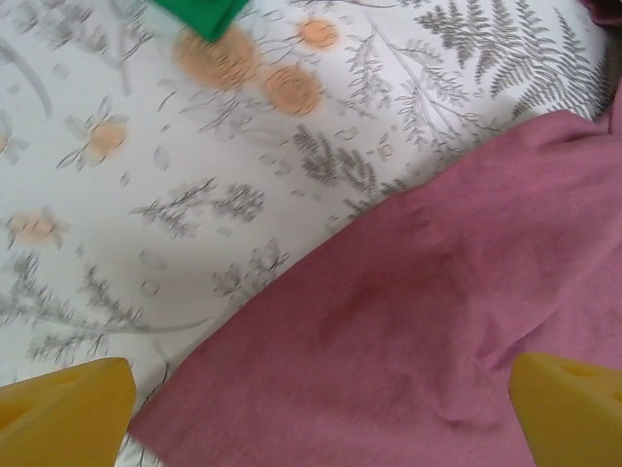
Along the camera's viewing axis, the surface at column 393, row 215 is 18 cm out.
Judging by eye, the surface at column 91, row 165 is 16 cm from the camera.
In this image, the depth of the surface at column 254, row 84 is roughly 19 cm.
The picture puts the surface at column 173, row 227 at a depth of 16 cm.
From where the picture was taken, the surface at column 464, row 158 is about 19 cm away.
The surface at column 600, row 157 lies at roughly 19 cm from the camera.
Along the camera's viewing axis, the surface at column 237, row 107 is 18 cm out.
